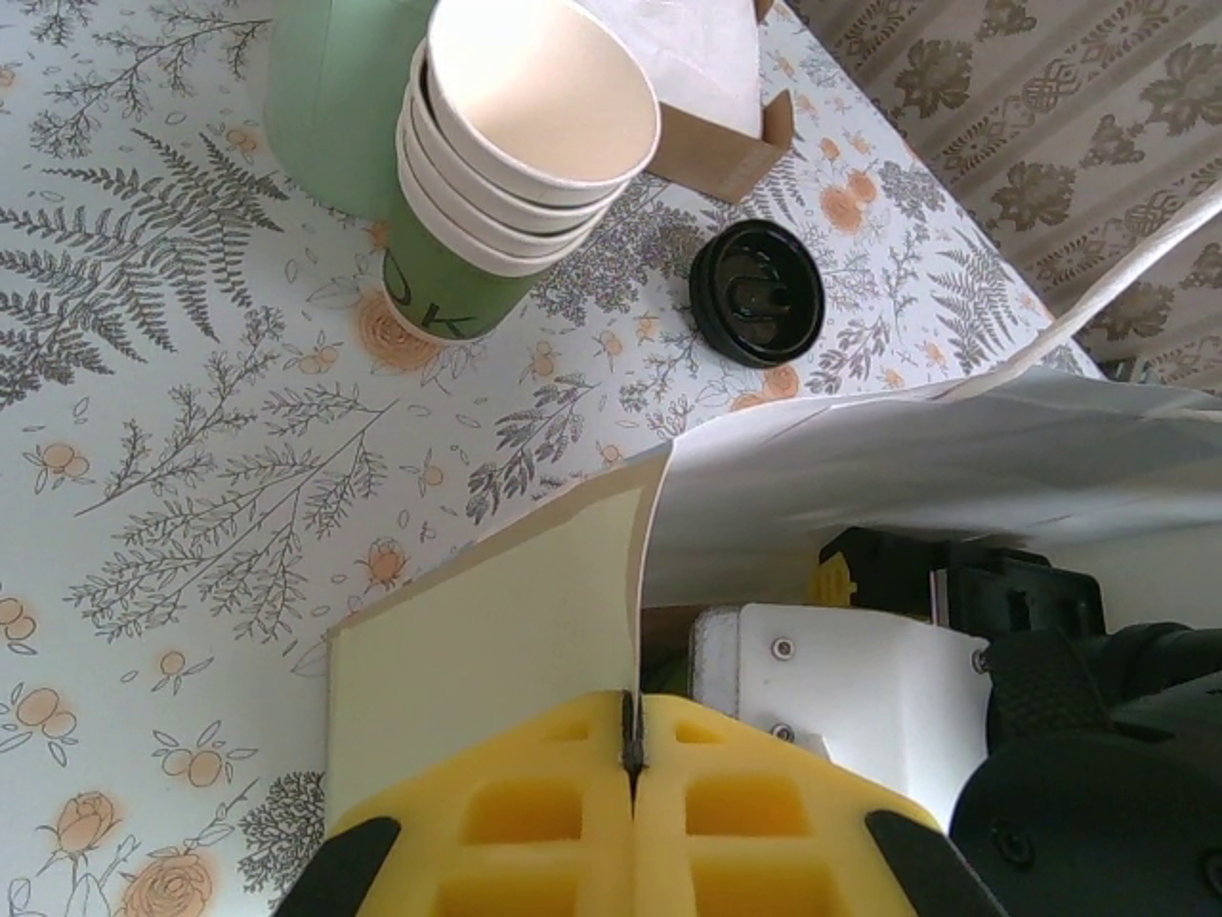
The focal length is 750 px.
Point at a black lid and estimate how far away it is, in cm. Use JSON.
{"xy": [757, 287], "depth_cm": 47.0}
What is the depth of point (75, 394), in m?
0.304
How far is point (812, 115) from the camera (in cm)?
59.5
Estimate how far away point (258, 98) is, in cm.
38.2
